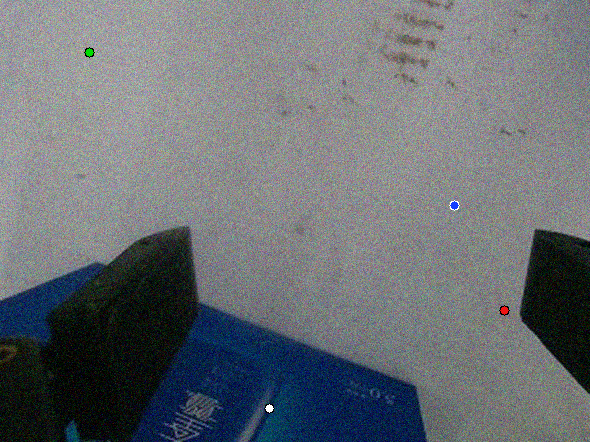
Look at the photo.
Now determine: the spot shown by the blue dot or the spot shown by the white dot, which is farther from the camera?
the spot shown by the blue dot
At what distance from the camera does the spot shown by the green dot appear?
roughly 27.0 centimeters
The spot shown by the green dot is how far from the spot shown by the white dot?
roughly 24.9 centimeters
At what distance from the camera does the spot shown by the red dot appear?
roughly 25.8 centimeters
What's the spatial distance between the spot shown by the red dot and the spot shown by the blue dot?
roughly 7.9 centimeters
